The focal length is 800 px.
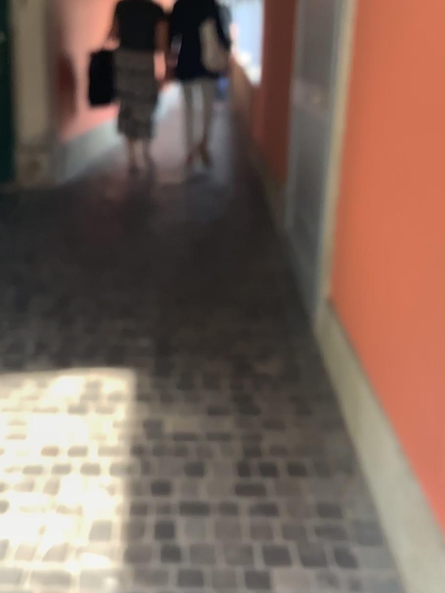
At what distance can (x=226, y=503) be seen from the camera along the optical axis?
239 cm

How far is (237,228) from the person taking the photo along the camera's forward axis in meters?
4.99

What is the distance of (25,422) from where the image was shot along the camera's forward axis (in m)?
2.77

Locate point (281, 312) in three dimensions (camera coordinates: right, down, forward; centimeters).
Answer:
(28, 8, 380)

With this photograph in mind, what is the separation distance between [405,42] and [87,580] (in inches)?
68.0

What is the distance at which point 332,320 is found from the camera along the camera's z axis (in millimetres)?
3311

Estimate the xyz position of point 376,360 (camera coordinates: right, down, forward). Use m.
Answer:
(0.50, 0.21, 2.61)

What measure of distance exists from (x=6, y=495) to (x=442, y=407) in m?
1.29

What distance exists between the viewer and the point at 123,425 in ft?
9.12

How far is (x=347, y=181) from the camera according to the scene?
123 inches

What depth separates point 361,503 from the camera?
2.42m

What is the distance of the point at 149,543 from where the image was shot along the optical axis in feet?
7.23

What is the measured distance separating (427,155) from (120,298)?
210 centimetres

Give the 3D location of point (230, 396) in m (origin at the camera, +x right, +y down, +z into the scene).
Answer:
(0.03, 0.38, 3.01)

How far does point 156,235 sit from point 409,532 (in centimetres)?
301

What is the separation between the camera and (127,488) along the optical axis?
8.00ft

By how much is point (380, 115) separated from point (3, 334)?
72.8 inches
